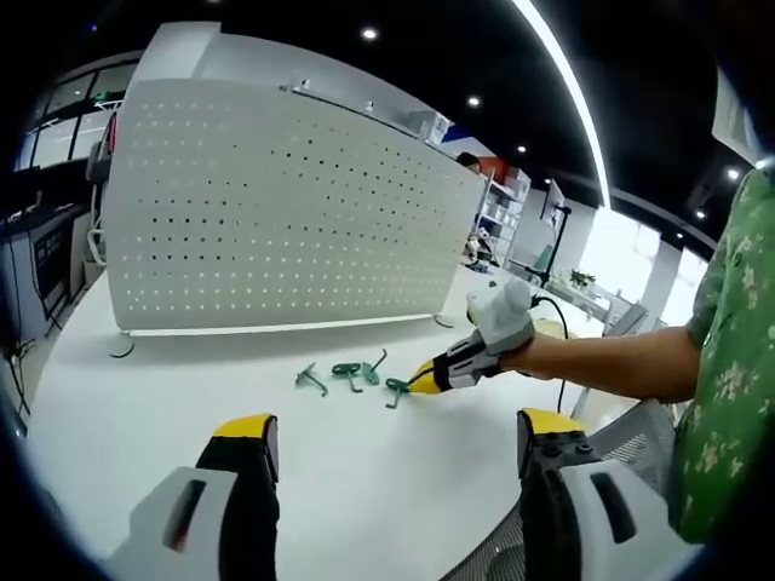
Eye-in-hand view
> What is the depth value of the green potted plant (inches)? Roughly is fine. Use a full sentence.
The green potted plant appears at a camera distance of 124 inches.
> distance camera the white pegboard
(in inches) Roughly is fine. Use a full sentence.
The distance between the camera and the white pegboard comes out to 11 inches.
